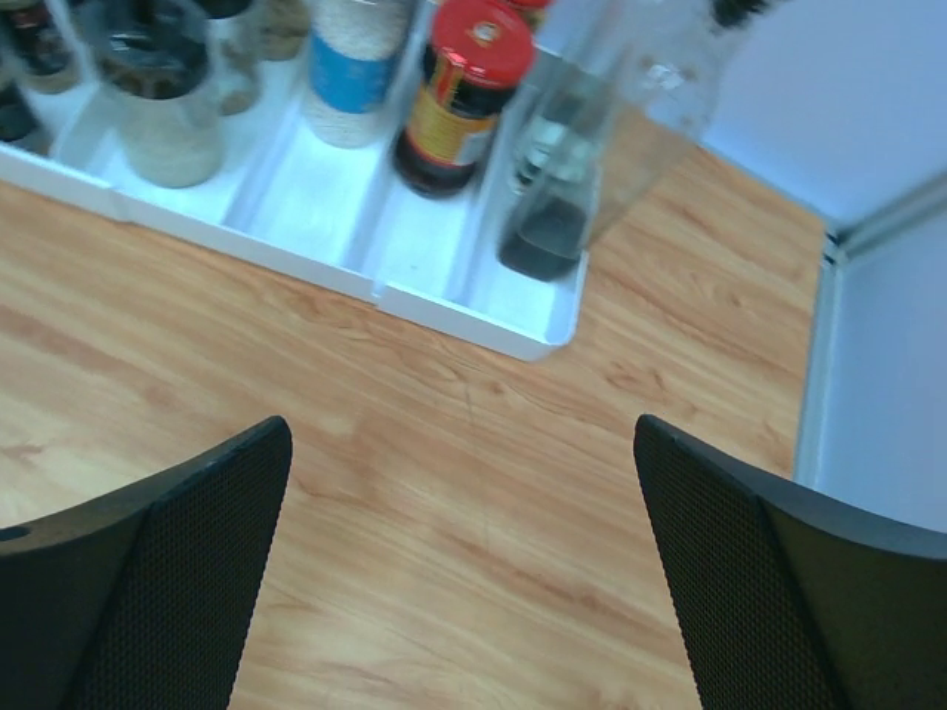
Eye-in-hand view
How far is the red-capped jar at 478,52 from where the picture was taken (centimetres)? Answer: Somewhere near 33.3 centimetres.
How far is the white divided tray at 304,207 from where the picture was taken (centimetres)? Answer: Somewhere near 41.6 centimetres.
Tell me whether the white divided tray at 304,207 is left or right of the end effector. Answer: From what I can see, left.
